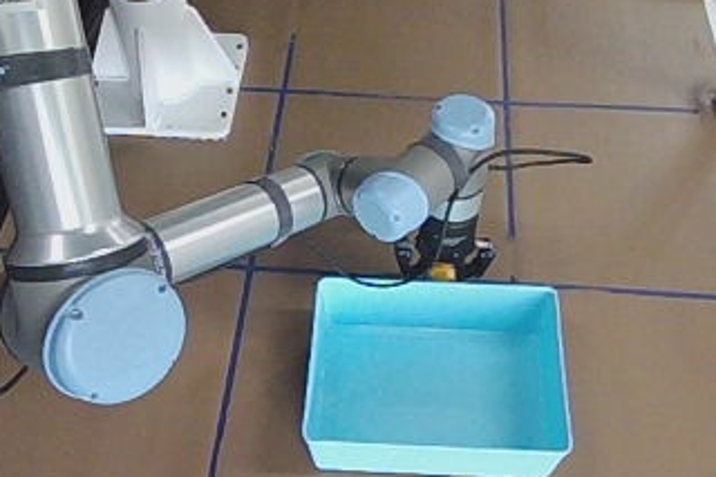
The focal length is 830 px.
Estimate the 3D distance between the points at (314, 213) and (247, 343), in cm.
27.9
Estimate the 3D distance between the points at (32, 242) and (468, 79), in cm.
103.0
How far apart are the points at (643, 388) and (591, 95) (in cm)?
59.6
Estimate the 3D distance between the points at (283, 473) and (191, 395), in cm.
17.5
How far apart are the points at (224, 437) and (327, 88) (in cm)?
69.9
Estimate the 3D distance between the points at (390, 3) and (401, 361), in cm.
82.3
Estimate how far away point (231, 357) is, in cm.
116.4
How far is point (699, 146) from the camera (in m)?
1.405
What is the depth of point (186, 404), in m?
1.122
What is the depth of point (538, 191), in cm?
135.0
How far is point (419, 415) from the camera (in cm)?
110.6
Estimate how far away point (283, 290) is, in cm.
123.2
